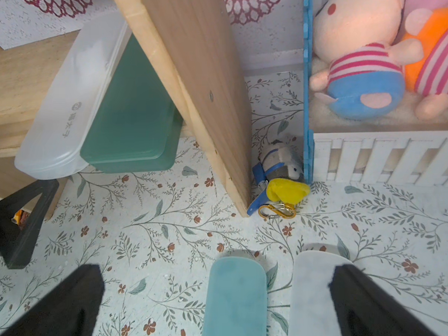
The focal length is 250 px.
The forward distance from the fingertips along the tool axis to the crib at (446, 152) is 172 mm.
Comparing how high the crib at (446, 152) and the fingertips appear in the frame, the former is higher.
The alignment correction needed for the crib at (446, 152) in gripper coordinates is 245 mm to the right and 45 mm down.
